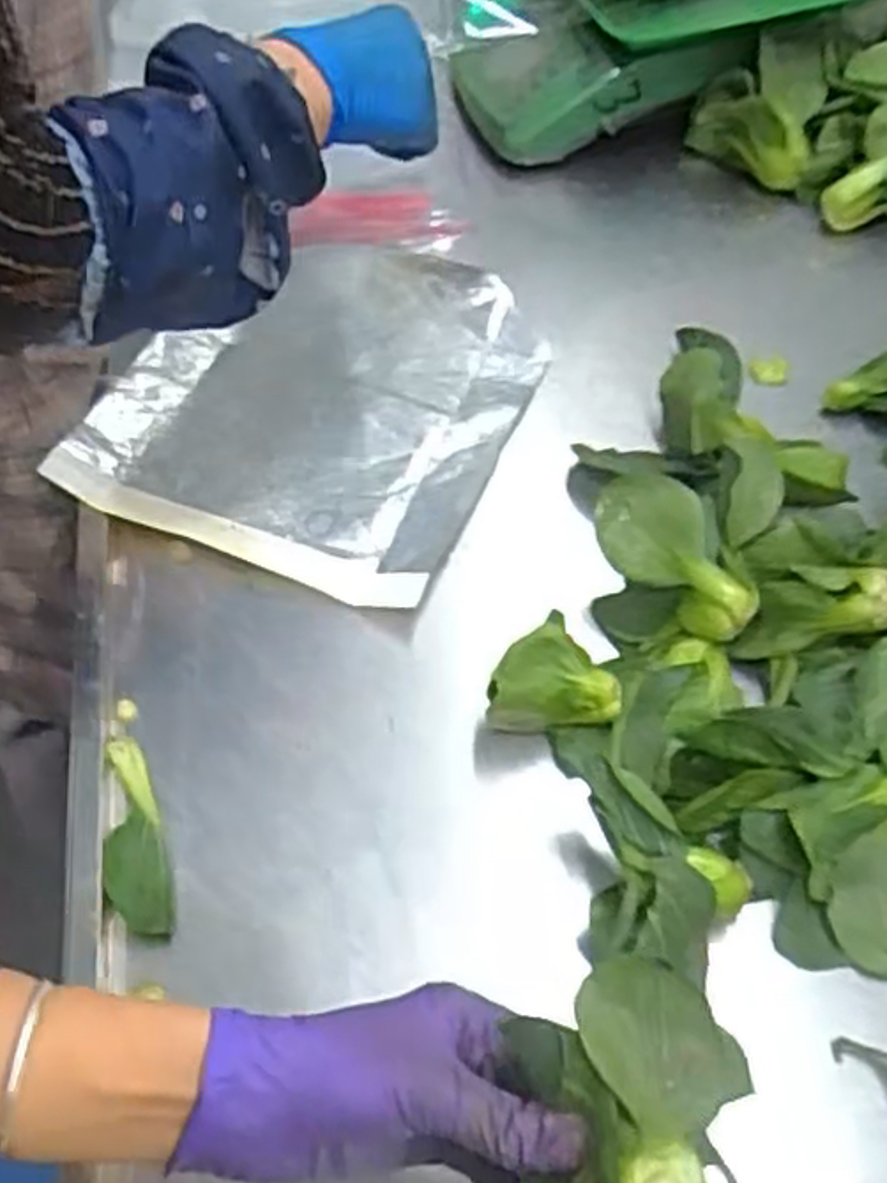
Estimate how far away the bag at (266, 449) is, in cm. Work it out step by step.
Edges: (42, 472), (548, 355)
Real size ≈ 36.6 cm
Size in pixels = √((548 - 42)² + (472 - 355)²) = 519 px
Focal length ≈ 1110 px
Depth = focal length · real size / size in pixels = 1110 · 36.6 / 519 = 78.3 cm
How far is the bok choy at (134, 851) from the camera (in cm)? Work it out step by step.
Edges: (125, 730), (142, 944)
Real size ≈ 11.8 cm
Size in pixels = √((142 - 125)² + (944 - 730)²) = 215 px
Depth = focal length · real size / size in pixels = 1110 · 11.8 / 215 = 60.9 cm
